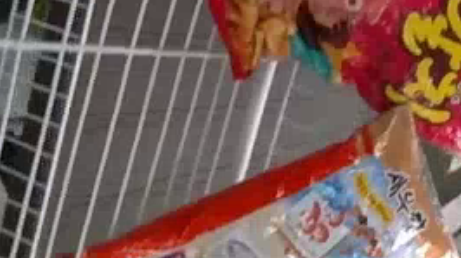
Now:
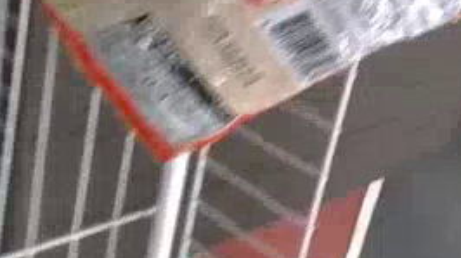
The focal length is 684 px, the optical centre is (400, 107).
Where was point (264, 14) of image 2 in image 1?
out of view
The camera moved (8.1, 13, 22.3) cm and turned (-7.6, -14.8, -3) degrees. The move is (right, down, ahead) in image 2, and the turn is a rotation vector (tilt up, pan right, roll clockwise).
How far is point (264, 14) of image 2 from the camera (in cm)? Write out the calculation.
In image 1: out of view, so can't triangulate
Estimated depth ~ 23.8 cm
